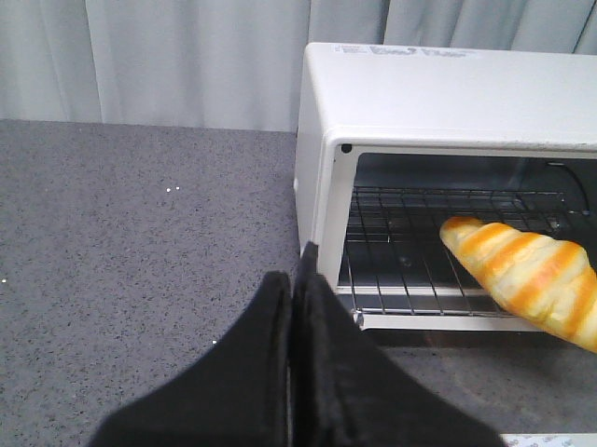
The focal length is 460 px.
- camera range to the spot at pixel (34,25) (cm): 64.2
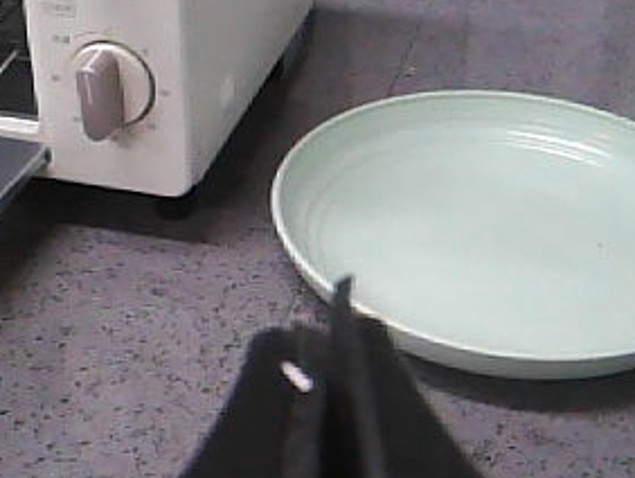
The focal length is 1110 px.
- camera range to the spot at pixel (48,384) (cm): 41.0
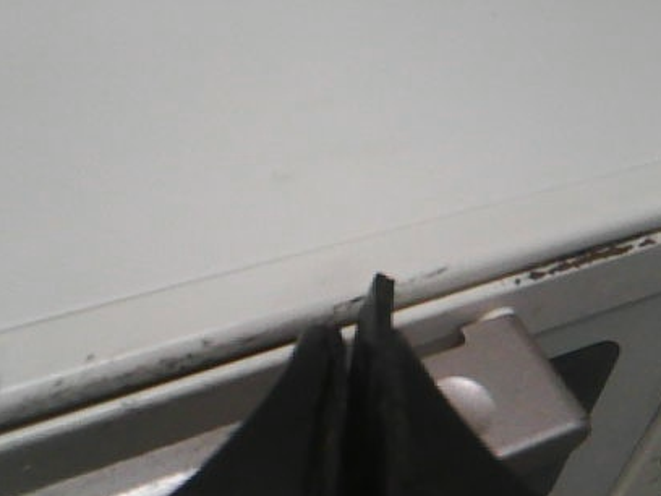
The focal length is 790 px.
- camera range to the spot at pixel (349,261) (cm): 14.3
